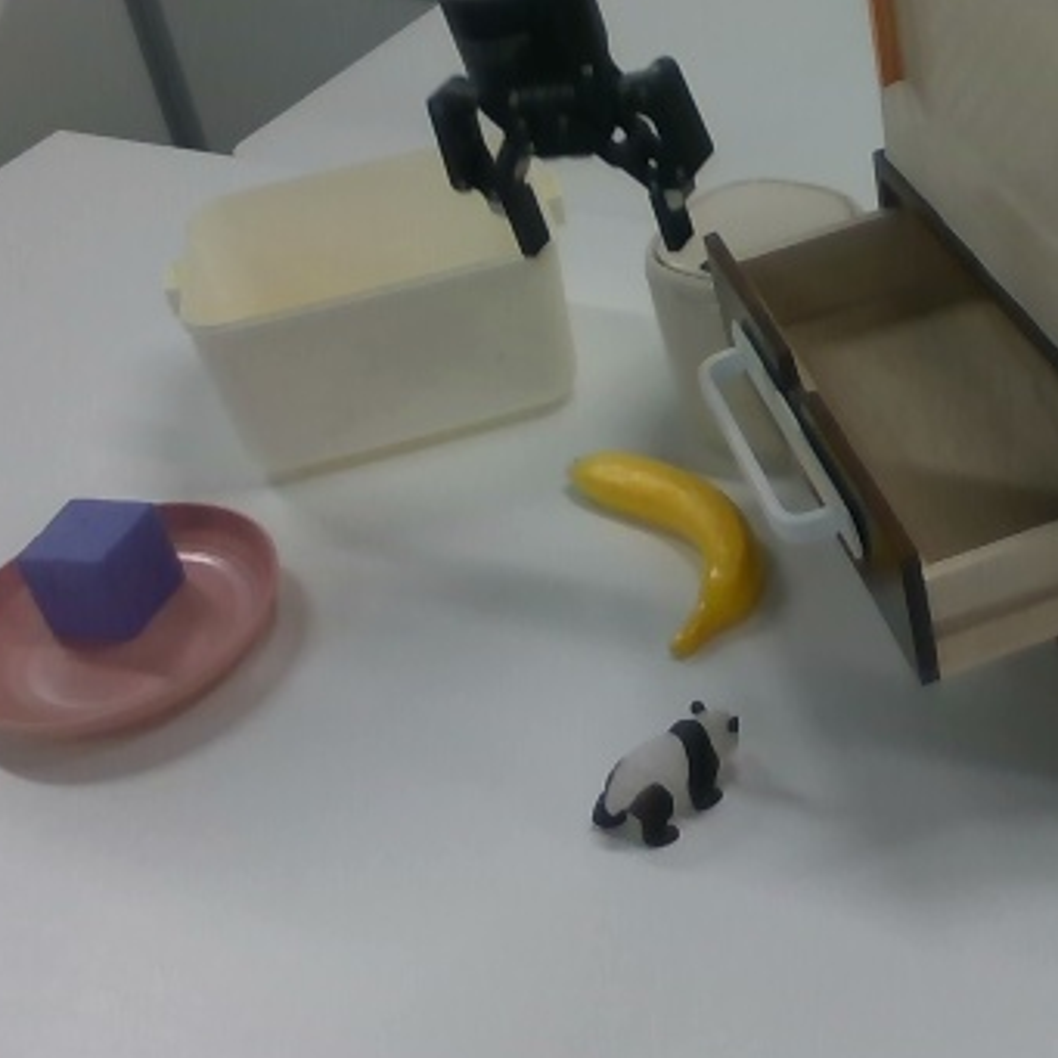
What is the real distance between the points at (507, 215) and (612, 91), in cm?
11.2
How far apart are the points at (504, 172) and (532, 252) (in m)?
0.06
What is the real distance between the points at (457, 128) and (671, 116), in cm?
12.8
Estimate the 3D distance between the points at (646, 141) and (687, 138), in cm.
2.3
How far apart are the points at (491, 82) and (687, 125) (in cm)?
10.0
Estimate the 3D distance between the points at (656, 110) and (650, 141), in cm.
4.0
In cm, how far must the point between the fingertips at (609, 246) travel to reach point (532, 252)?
4.5
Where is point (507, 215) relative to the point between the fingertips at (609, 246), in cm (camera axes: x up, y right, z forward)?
1.7, -5.5, -0.2
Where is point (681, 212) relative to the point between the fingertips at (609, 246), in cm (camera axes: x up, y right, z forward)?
1.6, 4.1, -4.1
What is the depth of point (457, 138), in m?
1.00
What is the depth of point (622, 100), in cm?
96.9
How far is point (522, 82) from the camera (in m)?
0.93
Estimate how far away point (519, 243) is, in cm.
103.2
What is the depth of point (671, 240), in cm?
99.1
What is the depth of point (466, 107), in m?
1.00
